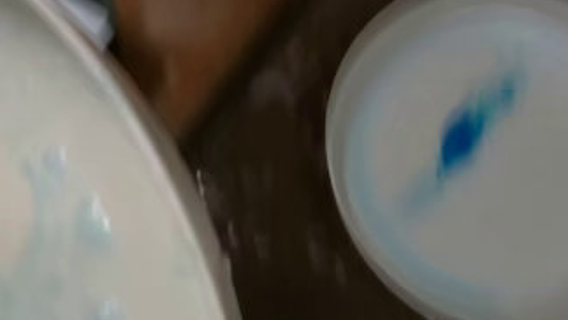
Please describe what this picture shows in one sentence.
The blurred picture shows two pale, rounded objects with blue smears on them, set against a dark brown surface with a reddish-brown area at the top.
Between the surface at (428, 32) and the spot at pixel (287, 269), how far is it? A rough figure will do.
15 cm.
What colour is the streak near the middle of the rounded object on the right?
Blue, with lighter turquoise edges
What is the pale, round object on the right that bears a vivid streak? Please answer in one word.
Dish
What's the depth to the spot at pixel (287, 269)? A rough figure will do.
29 cm.
